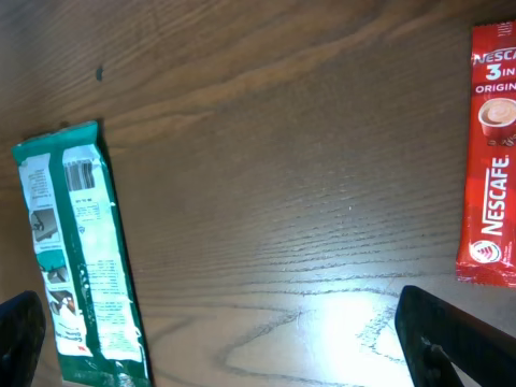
From the tips of the fingers, how far forward along the approach axis is the green packet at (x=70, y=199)?
Answer:
269 millimetres.
Should the hand be moved left or right to match up with the green packet?
Answer:
Left.
